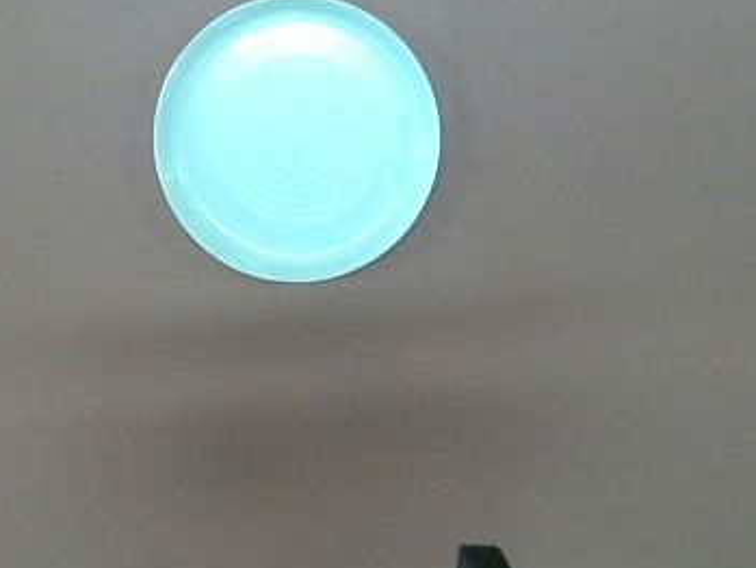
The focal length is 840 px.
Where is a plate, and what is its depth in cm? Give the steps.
Pixel: (297, 122)
Endpoints: (154, 137), (438, 137)
Size in pixels = 438 - 154 = 284 px
True size ≈ 18.6 cm
Distance = focal length × true size / size in pixels = 840 × 18.6 / 284 = 55.0 cm
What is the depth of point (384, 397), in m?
0.579
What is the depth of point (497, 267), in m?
0.559
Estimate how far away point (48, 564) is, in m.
0.615
